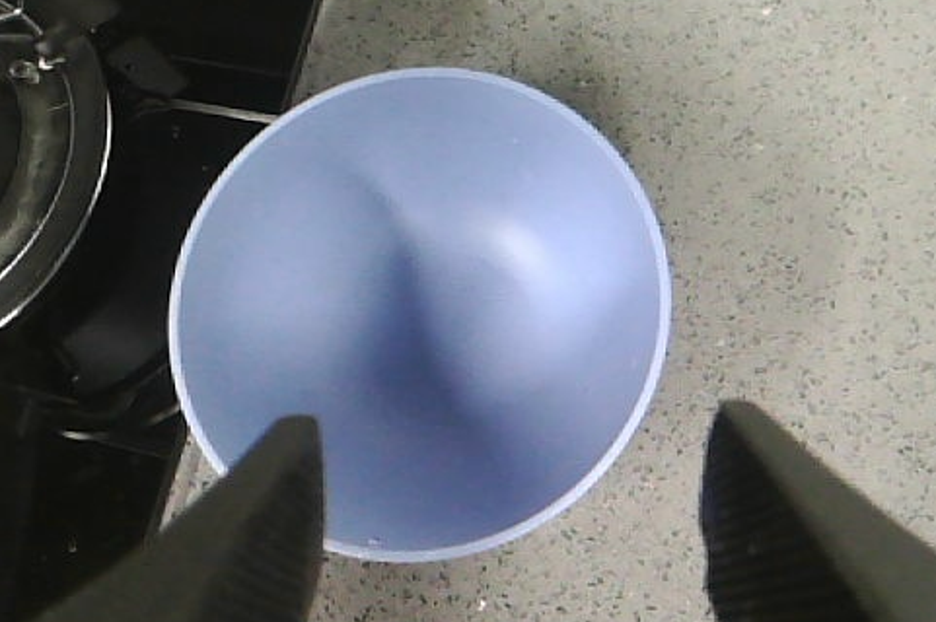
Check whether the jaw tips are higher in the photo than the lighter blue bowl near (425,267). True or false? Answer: False.
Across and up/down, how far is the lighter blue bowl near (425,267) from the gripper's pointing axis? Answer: You'd move 33 mm to the left and 69 mm down.
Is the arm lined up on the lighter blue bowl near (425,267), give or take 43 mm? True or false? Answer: false
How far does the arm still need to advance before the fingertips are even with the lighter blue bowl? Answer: It's 223 mm.
